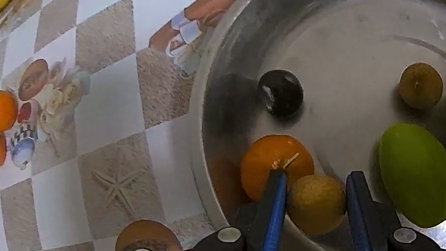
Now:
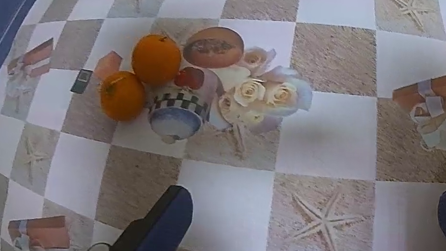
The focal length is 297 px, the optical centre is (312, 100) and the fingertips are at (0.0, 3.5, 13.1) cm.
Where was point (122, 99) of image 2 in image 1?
out of view
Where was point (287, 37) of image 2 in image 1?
[72, 41]
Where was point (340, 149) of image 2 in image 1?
[115, 115]
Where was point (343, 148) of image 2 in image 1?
[117, 112]
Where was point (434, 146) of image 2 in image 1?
[194, 70]
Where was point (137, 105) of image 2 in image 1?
[1, 152]
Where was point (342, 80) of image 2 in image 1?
[110, 53]
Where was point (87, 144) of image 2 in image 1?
out of view
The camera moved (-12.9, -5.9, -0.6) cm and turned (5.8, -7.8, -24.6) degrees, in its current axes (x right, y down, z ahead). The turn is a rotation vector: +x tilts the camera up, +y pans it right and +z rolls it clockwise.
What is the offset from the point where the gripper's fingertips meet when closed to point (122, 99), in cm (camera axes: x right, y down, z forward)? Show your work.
Same point in image 1: out of view, so can't triangulate
Depth by eye ~ 18.0 cm
Right of the camera ~ -13.5 cm
Down from the camera ~ -0.1 cm
From the fingertips = (right, down, depth) - fingertips = (-13.5, -0.1, 18.0) - (0.0, 3.5, 13.1) = (-13.5, -3.6, 4.9) cm
If I closed now, would that point be between the fingertips? no
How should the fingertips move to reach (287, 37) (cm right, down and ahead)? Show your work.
Same point in image 1: (72, 41)
Lens distortion: too large to triangulate
Depth by eye ~ 23.5 cm
Right of the camera = (x - centre x) * depth / focal length = (287 - 312) * 23.5 / 297 = -2.0 cm
Down from the camera = (y - centre y) * depth / focal length = (37 - 100) * 23.5 / 297 = -5.0 cm
From the fingertips = (right, down, depth) - fingertips = (-2.0, -5.0, 23.5) - (0.0, 3.5, 13.1) = (-2.0, -8.5, 10.4) cm
If I closed now, would that point be between the fingertips? no
